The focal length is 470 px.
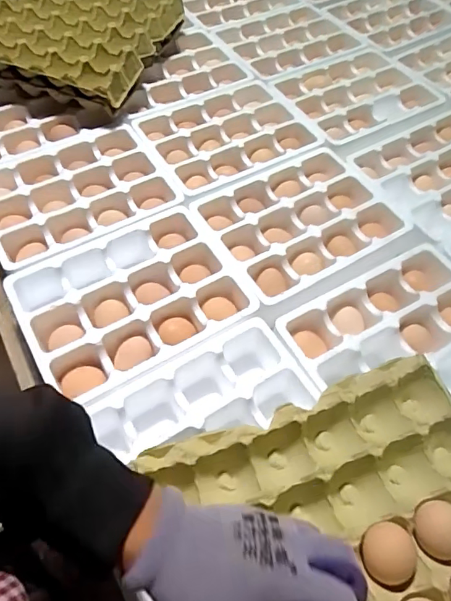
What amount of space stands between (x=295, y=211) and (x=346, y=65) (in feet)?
1.26

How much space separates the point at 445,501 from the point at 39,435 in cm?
32.9

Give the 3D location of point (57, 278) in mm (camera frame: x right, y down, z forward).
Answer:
(-202, -28, 562)

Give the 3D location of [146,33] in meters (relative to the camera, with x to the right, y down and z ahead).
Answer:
(-0.131, -0.441, 0.745)

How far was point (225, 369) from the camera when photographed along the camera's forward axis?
0.53 m

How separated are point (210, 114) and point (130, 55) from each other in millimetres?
152

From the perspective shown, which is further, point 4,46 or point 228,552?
point 4,46

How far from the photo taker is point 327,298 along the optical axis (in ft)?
1.83

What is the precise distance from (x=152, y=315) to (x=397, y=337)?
0.915ft

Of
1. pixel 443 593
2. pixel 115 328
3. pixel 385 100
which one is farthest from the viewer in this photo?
pixel 385 100

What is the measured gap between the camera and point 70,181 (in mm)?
639

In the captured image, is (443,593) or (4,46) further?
(4,46)

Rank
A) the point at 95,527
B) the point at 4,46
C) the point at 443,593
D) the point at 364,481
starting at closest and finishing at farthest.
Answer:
1. the point at 95,527
2. the point at 443,593
3. the point at 364,481
4. the point at 4,46

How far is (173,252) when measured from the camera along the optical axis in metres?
0.58

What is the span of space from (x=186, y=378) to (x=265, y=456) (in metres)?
0.14

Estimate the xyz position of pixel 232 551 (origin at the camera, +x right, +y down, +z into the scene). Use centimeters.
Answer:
(0.4, 14.2, 28.3)

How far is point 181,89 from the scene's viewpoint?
77.6 cm

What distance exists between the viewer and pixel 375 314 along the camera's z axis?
567mm

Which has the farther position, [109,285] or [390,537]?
[109,285]

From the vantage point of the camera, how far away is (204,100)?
0.75 m

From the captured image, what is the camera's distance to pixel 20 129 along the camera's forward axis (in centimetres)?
70.1

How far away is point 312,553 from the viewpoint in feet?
0.98

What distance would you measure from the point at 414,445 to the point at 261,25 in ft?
2.71
